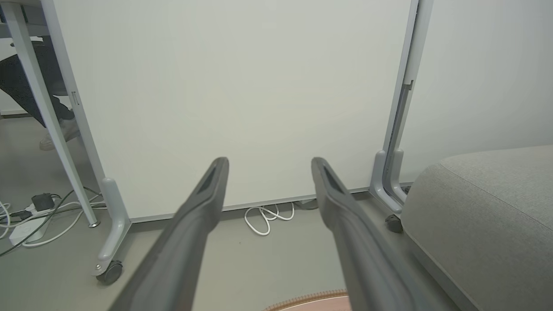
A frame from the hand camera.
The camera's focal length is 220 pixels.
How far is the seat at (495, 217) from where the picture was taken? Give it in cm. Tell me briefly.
Depth: 39.8cm.

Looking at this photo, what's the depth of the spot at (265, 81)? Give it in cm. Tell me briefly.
Around 64.1cm.

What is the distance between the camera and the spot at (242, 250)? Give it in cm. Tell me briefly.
It's 72.6cm away.

